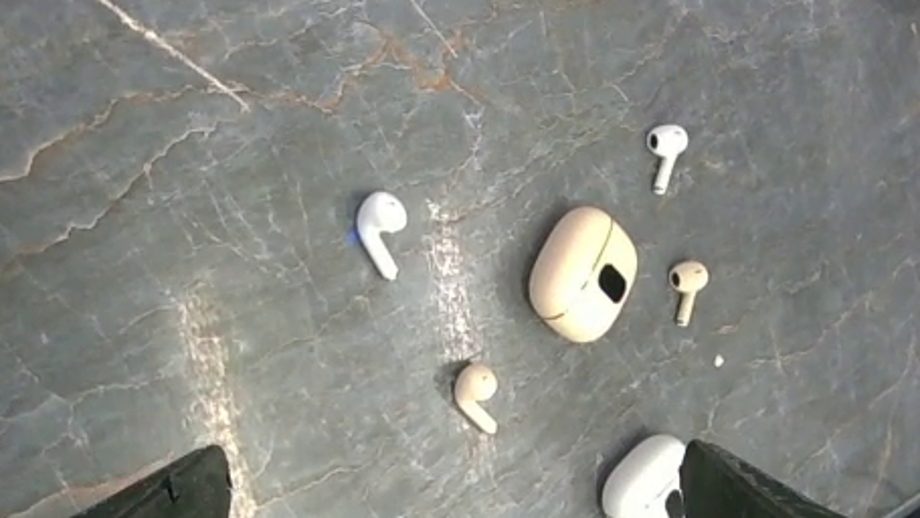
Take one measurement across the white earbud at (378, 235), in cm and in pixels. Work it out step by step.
Actual size ≈ 2.4 cm
Edge pixels: (374, 260), (387, 193)
Apparent size = sqrt((387 - 374)^2 + (260 - 193)^2) = 68 px
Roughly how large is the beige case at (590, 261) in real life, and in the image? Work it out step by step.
Actual size ≈ 5.2 cm
Edge pixels: (556, 330), (611, 219)
Apparent size = sqrt((611 - 556)^2 + (330 - 219)^2) = 124 px
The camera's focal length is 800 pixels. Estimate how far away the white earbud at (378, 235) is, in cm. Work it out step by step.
Depth = focal length * actual size / apparent size = 800 * 2.4 / 68 = 28.2 cm
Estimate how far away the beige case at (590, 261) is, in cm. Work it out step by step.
Depth = focal length * actual size / apparent size = 800 * 5.2 / 124 = 33.5 cm
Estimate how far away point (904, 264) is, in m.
0.535
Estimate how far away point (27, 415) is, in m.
0.228
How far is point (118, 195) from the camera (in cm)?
23.7
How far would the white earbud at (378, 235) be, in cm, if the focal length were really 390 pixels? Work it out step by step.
Depth = focal length * actual size / apparent size = 390 * 2.4 / 68 = 13.8 cm
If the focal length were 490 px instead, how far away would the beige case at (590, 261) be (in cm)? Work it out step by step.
Depth = focal length * actual size / apparent size = 490 * 5.2 / 124 = 20.5 cm
